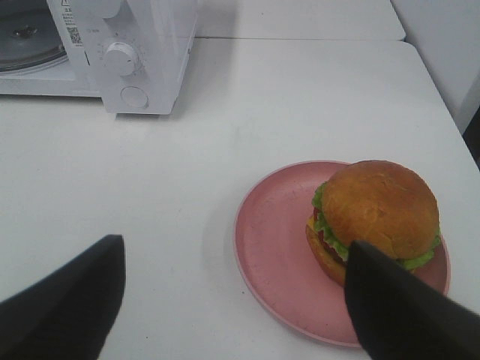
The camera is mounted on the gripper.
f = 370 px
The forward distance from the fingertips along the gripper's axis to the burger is 16.8 cm.
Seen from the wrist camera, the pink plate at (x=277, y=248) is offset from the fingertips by 3.8 cm to the right.
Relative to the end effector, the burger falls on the right.
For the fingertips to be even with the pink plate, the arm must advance 22.6 cm.
